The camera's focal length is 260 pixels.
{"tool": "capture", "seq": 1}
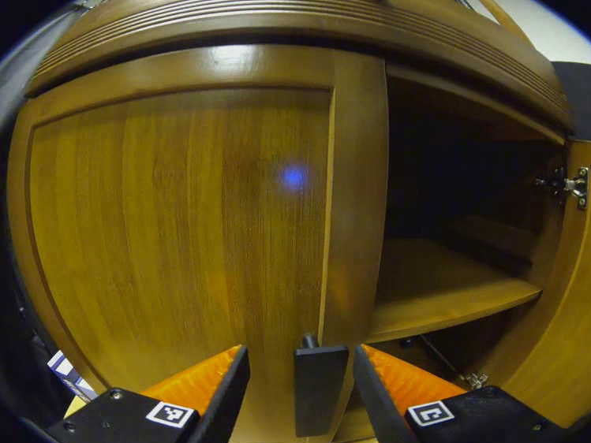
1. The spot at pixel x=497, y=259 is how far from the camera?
26.2cm
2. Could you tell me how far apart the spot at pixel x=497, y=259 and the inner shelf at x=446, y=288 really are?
13.0cm
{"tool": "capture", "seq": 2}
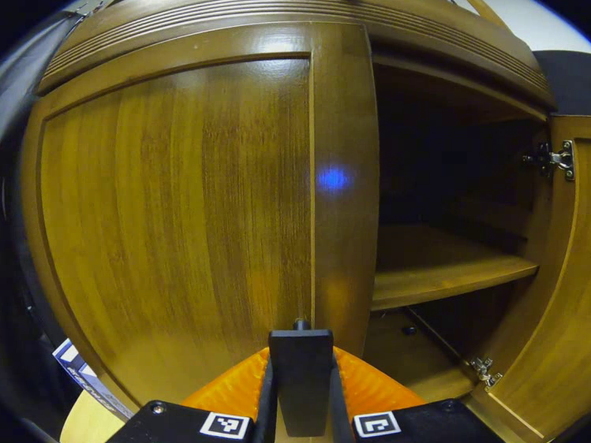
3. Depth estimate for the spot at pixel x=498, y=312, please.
26.6cm
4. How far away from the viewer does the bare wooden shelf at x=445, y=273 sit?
21.2cm
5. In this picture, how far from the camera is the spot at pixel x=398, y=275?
21.9cm
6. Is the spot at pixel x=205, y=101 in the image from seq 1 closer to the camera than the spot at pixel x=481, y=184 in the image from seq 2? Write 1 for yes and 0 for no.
1
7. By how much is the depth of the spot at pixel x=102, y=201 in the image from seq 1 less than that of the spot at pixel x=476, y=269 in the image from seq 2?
9.6cm
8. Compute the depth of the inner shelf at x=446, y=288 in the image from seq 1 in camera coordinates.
22.0cm
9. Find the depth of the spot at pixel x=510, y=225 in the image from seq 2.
24.4cm
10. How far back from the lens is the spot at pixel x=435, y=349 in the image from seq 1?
39.8cm
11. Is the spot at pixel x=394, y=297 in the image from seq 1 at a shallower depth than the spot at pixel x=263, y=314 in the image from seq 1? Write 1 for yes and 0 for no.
0
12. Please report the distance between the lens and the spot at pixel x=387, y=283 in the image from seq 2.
20.4cm
